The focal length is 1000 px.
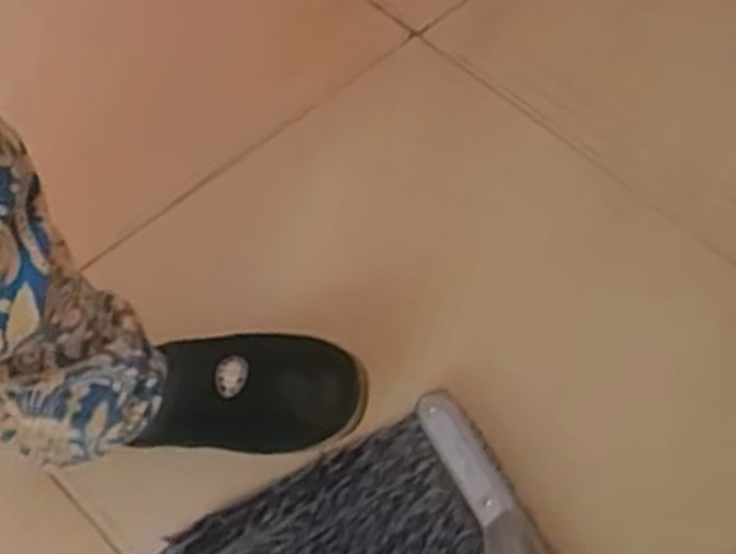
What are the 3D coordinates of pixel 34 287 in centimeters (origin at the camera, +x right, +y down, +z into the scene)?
(-20.7, 0.7, 62.7)

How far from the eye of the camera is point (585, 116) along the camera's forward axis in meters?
1.093

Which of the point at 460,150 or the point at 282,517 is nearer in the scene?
the point at 282,517

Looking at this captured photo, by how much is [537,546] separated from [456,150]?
17.04 inches

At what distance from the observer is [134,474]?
86.0cm

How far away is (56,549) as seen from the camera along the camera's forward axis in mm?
966

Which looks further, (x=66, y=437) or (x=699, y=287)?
(x=699, y=287)

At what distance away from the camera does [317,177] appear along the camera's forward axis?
3.387 feet

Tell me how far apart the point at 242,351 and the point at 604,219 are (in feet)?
1.336

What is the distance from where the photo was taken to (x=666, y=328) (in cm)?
97.2

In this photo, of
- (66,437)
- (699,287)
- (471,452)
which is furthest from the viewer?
(699,287)

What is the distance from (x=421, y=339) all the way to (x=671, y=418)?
0.825 ft

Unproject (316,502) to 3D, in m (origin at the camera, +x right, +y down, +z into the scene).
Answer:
(-0.043, 0.185, 0.831)

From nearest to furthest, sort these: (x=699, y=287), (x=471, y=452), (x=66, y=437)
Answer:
1. (x=66, y=437)
2. (x=471, y=452)
3. (x=699, y=287)

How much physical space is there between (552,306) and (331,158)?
0.274m

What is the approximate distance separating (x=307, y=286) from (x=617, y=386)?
322mm

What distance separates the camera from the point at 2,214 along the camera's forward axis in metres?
0.570

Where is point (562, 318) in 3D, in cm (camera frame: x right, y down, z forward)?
(19.4, 4.1, 99.3)

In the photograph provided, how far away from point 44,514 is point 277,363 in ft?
1.052

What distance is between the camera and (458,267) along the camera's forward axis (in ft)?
3.321

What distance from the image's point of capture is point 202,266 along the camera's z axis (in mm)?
1003

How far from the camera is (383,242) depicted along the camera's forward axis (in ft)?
3.337

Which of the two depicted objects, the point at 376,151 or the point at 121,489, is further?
the point at 376,151
